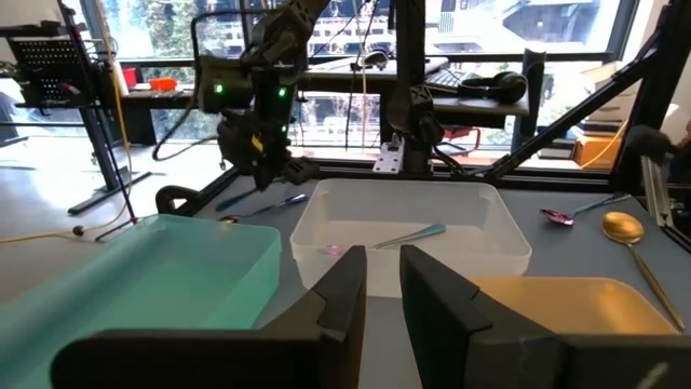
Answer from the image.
Need depth of point [109, 163] from the camera.
Roughly 264.4 cm from the viewpoint.
depth from camera for point [49, 284]
Its depth is about 33.5 cm.
Point [621, 22] is how far from the camera?
I'd estimate 289.7 cm.
So how far away from us is point [63, 103] in this picture?
Maybe 199.7 cm.
the camera and point [383, 223] less than 100 cm apart?
yes
Which one's nearer, point [533, 144] or point [78, 279]?
Pretty sure it's point [78, 279].
